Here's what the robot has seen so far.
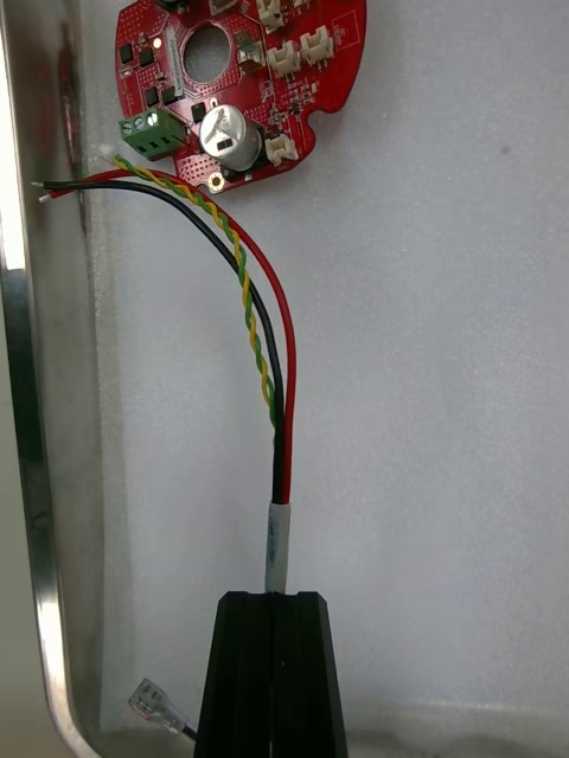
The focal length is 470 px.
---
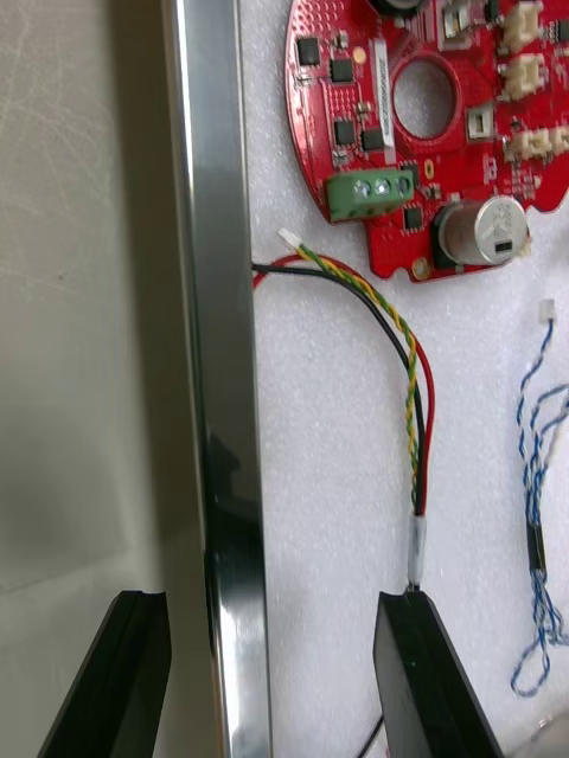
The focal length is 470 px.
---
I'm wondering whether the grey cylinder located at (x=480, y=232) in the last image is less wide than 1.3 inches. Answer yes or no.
yes
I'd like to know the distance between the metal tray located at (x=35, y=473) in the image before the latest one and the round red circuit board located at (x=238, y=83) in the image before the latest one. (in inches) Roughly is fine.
The distance from the metal tray located at (x=35, y=473) in the image before the latest one to the round red circuit board located at (x=238, y=83) in the image before the latest one is 6 inches.
